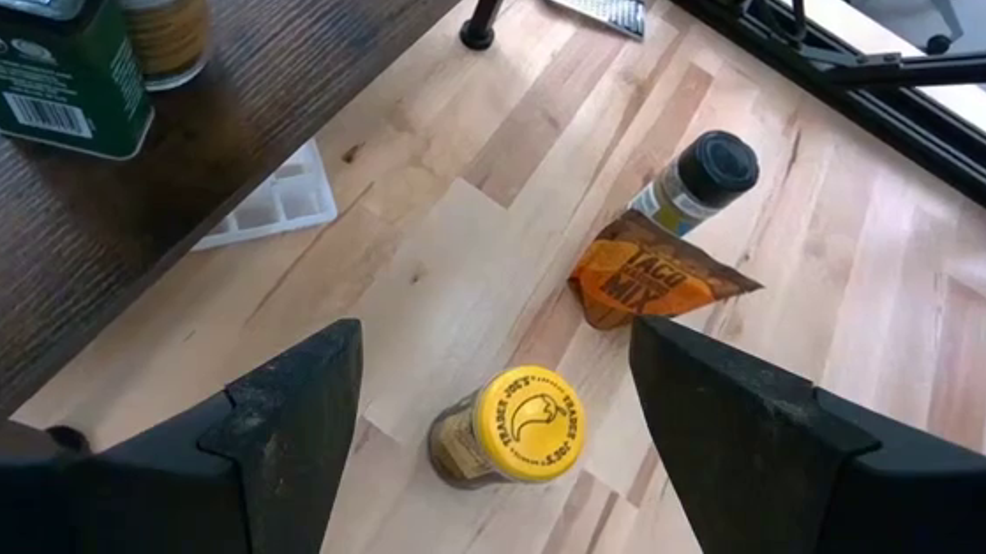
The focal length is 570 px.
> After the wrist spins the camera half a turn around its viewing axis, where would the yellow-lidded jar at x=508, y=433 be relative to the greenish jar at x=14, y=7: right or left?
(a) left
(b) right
a
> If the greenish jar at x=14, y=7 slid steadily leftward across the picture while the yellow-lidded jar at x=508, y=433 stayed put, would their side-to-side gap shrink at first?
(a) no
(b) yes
a
